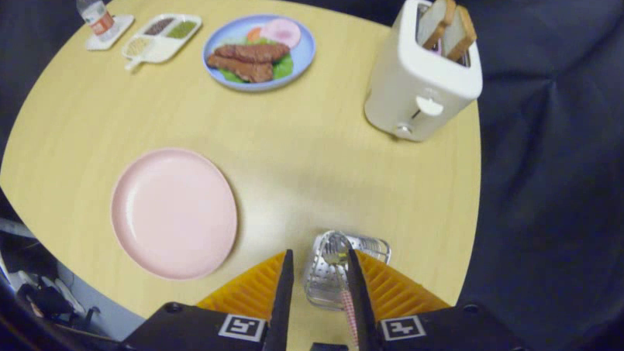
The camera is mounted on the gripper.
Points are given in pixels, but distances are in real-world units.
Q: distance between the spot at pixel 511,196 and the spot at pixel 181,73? I get 96.6 centimetres.
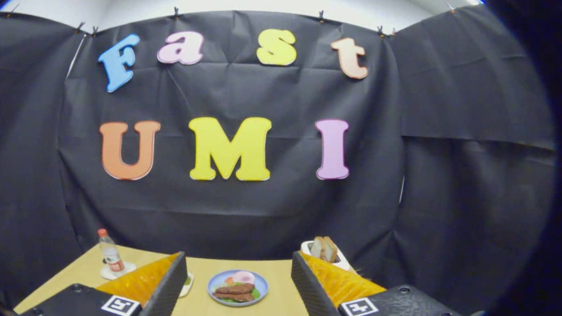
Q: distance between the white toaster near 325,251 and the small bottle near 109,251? I get 69.9 centimetres.
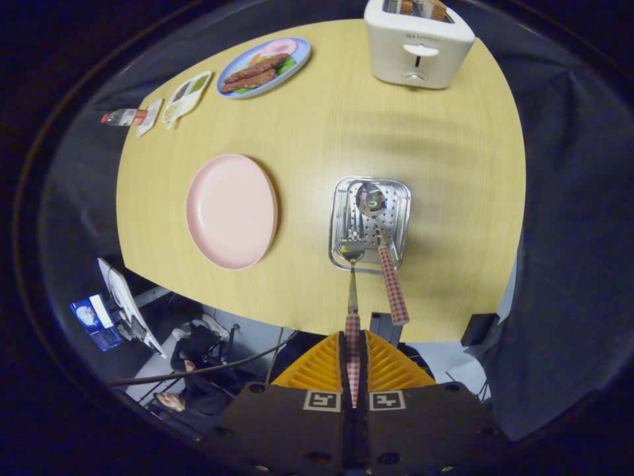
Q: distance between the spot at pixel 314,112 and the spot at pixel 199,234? I get 31.8 centimetres.
